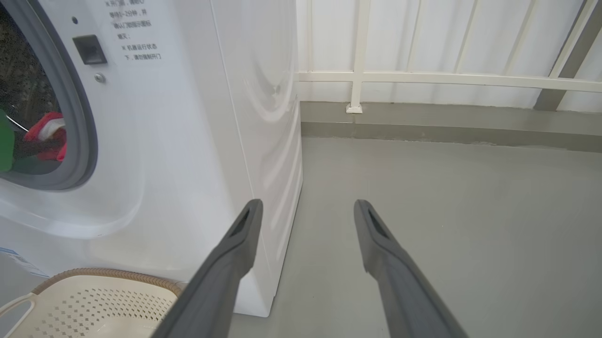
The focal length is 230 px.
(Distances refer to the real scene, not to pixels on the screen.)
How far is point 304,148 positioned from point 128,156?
80.7 centimetres

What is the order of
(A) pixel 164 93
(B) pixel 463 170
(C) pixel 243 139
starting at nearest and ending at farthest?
(A) pixel 164 93 < (C) pixel 243 139 < (B) pixel 463 170

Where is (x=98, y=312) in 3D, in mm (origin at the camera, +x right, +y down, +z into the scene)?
(-411, 255, 455)

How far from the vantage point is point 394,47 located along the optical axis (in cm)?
101.1

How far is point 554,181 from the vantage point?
2.533 feet

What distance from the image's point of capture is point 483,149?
37.66 inches

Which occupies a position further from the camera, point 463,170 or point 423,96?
point 423,96

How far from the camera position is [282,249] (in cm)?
53.6

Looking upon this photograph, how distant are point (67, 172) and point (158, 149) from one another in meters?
0.180

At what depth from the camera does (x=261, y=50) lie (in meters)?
0.305

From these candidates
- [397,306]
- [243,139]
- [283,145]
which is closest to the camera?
[397,306]

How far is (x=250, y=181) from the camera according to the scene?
11.90 inches

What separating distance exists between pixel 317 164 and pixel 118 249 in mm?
685

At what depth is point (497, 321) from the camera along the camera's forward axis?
44.4cm

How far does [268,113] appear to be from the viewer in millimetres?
355

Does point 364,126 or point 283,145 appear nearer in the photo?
point 283,145

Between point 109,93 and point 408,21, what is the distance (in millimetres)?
1148

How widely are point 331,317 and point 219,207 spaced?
14.09 inches

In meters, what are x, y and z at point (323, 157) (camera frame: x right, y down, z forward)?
(0.096, -0.125, 0.950)

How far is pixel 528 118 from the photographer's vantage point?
1.007 m

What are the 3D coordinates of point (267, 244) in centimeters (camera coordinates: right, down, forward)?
(-5.6, 9.7, 39.6)

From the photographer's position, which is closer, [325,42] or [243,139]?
[243,139]

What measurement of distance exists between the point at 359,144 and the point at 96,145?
92.1 cm
